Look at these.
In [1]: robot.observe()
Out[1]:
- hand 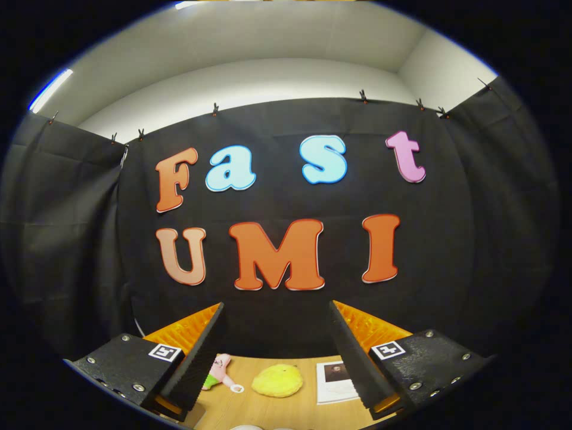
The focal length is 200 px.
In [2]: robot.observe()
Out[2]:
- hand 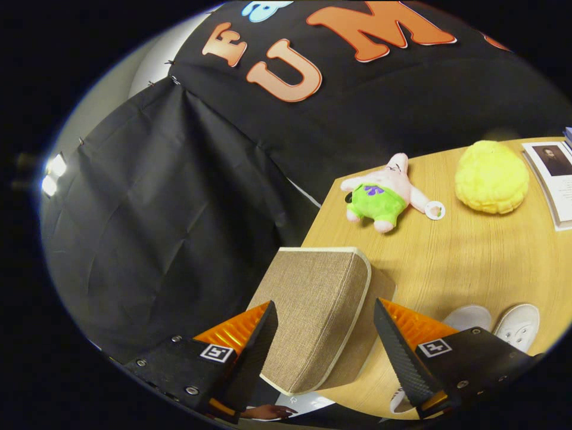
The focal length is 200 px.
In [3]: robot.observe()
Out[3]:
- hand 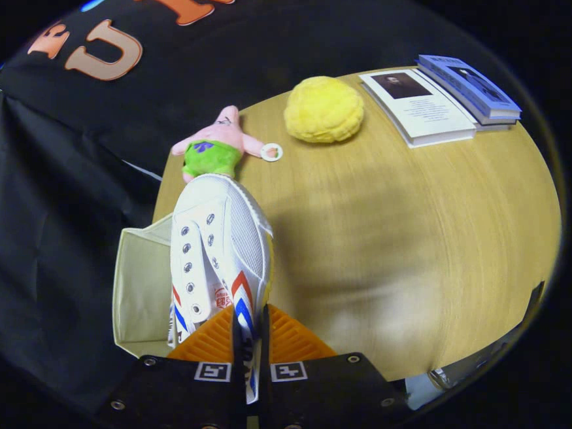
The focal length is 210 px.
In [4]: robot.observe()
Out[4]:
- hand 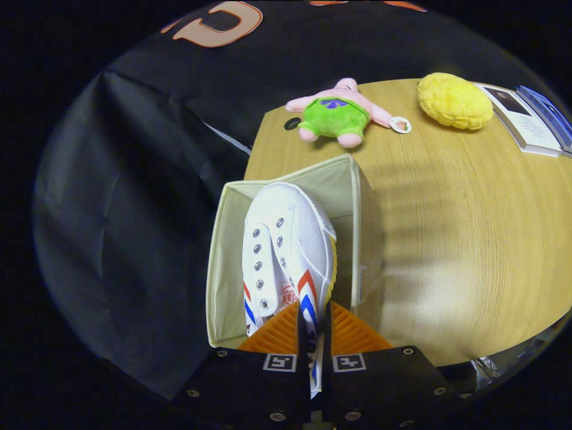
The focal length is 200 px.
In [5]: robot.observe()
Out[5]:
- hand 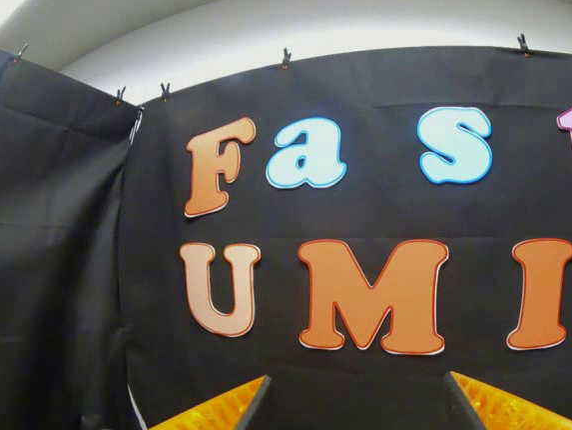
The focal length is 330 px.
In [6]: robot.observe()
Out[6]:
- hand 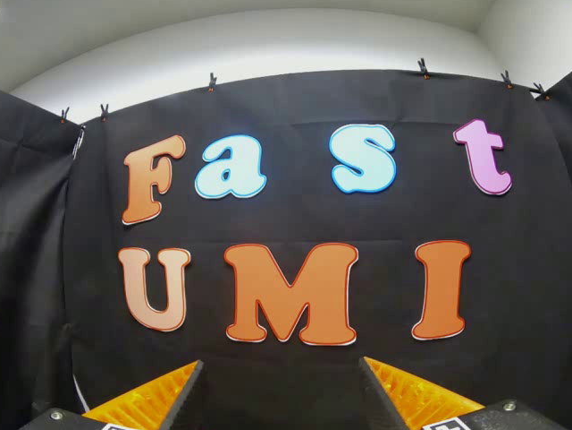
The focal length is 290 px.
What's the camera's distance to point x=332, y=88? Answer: ~986 millimetres
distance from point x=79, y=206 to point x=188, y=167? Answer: ~607 millimetres
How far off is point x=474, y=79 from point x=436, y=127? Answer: ~398 millimetres
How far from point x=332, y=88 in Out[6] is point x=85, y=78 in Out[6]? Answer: ~1634 millimetres
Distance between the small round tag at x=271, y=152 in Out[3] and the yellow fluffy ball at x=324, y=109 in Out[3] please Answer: ~170 millimetres
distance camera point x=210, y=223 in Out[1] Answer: ~744 millimetres
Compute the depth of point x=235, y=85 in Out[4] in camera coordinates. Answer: ~667 millimetres
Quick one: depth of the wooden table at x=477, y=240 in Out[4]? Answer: ~187 millimetres
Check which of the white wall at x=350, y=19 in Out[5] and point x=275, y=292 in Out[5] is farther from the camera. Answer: the white wall at x=350, y=19 in Out[5]
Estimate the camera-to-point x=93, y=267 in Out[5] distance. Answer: ~1144 millimetres
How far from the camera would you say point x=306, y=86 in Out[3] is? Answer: ~340 millimetres
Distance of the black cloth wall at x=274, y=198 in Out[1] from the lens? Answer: ~718 millimetres
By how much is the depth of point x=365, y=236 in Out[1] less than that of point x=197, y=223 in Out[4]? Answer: 214 millimetres
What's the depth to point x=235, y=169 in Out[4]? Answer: ~1080 millimetres
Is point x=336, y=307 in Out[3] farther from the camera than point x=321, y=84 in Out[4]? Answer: no
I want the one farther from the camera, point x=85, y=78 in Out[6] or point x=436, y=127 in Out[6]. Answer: point x=85, y=78 in Out[6]
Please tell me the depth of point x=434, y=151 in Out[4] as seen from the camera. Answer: ~274 millimetres
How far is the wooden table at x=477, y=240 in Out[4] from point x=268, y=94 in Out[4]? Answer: ~941 millimetres
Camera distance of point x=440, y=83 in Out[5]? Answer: ~856 millimetres
